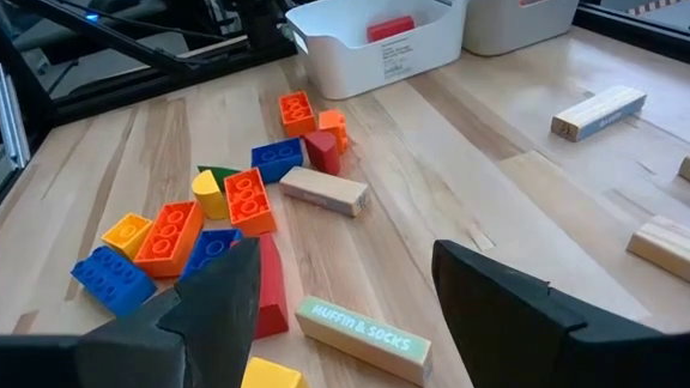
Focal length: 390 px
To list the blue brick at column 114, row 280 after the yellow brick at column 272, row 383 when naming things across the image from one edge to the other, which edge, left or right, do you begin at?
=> right
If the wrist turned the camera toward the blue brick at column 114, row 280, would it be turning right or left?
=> left
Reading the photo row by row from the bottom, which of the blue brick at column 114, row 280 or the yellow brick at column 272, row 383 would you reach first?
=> the yellow brick
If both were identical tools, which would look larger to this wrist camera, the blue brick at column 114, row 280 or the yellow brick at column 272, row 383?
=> the yellow brick
